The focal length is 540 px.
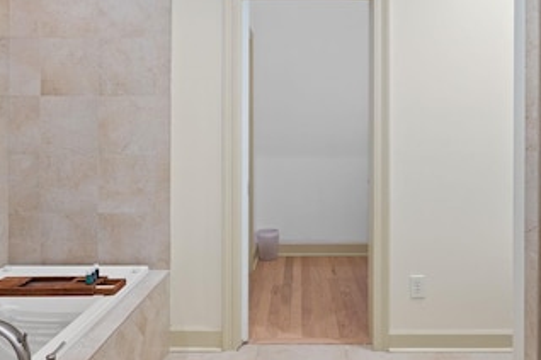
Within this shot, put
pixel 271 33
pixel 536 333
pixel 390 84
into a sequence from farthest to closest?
pixel 271 33 > pixel 390 84 > pixel 536 333

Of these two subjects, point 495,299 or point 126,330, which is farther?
point 495,299

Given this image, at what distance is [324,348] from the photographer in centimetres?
307

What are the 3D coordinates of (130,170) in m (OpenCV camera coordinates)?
(-0.77, -0.06, 3.03)

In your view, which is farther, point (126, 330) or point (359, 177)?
point (359, 177)

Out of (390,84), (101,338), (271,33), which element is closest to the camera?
(101,338)

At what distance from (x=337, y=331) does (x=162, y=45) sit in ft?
6.49

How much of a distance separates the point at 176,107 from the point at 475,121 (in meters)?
1.65

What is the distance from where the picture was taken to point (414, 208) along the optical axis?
296cm

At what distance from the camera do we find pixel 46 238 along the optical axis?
10.1ft

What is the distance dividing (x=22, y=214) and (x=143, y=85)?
0.98 m

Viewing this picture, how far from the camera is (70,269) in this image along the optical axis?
9.86 ft

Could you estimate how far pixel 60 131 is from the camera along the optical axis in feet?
9.92

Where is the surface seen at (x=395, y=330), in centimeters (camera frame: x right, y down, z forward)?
(69, 82, 301)

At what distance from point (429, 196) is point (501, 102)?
0.65 m

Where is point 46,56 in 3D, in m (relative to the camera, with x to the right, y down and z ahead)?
(-1.23, -0.69, 2.99)

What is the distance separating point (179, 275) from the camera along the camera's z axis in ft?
10.1

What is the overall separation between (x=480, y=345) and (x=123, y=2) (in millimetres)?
2730

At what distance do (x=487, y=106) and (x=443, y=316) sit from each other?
1188mm

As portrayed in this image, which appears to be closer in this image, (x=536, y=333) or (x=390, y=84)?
(x=536, y=333)

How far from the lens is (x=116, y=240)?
3.07m

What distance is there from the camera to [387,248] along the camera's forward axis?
117 inches

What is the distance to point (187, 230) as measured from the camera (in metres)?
3.05
